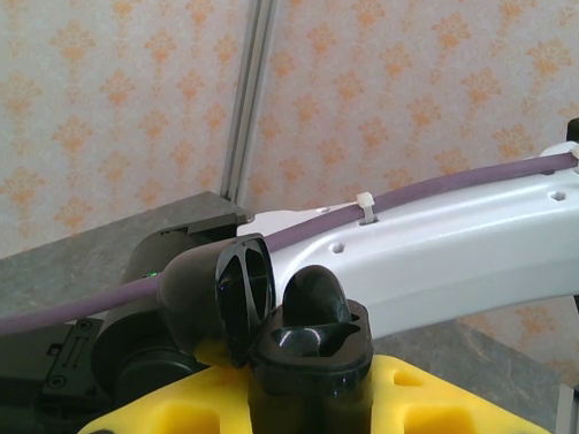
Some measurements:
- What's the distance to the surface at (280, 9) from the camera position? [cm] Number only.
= 81.3
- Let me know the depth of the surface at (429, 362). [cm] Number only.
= 61.5
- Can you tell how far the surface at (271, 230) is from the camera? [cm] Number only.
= 19.4
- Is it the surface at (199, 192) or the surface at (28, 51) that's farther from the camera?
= surface at (199, 192)
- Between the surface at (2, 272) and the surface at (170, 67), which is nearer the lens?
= surface at (2, 272)
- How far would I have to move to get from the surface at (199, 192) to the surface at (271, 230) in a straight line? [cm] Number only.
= 75.1
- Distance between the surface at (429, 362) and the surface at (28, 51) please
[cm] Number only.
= 64.9
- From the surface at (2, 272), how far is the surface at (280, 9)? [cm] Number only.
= 61.0
